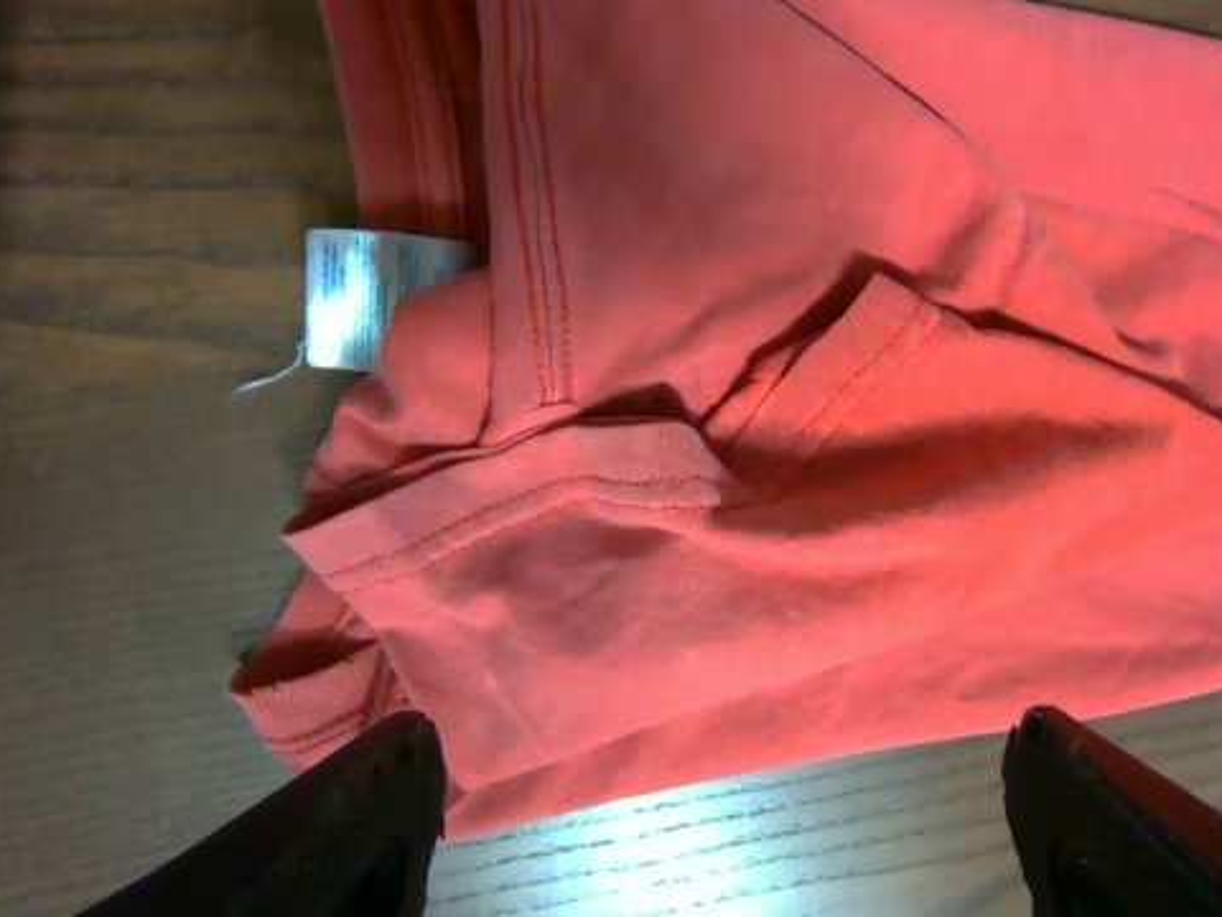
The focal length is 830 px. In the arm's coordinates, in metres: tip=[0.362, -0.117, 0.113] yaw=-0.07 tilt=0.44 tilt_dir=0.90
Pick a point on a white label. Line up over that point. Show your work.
White label: at (367, 266)
Spot straight below the gripper: (607, 559)
Error right in the picture ≈ -0.052 m
Error up in the picture ≈ 0.067 m
Picture right, in the arm's axes = (cos(yaw), sin(yaw)) = (cos(-0.07), sin(-0.07)) = (0.998, -0.070)
Picture up, in the arm's axes = (-sin(yaw), cos(yaw)) = (0.070, 0.998)
Move = error right · picture right + error up · picture up = -0.052 · (0.998, -0.070) + 0.067 · (0.070, 0.998) = (-0.047, 0.071) m
Goal = tip + move = (0.362, -0.117) + (-0.047, 0.071) = (0.315, -0.046) m
Distance to move = √((-0.047)² + 0.071²) = 0.085 m
Already lined up (within 0.02 m)? 0.085 ≥ 0.02, so no
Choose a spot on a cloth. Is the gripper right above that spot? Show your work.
Cloth: at (961, 396)
Spot straight below the gripper: (607, 559)
Error right in the picture ≈ 0.096 m
Error up in the picture ≈ 0.039 m
Picture right, in the arm's axes = (cos(yaw), sin(yaw)) = (cos(-0.07), sin(-0.07)) = (0.998, -0.070)
Picture up, in the arm's axes = (-sin(yaw), cos(yaw)) = (0.070, 0.998)
Move = error right · picture right + error up · picture up = 0.096 · (0.998, -0.070) + 0.039 · (0.070, 0.998) = (0.099, 0.032) m
Goal = tip + move = (0.362, -0.117) + (0.099, 0.032) = (0.461, -0.085) m
Distance to move = √(0.099² + 0.032²) = 0.104 m
Lined up (within 0.02 m)? 0.104 ≥ 0.02, so no
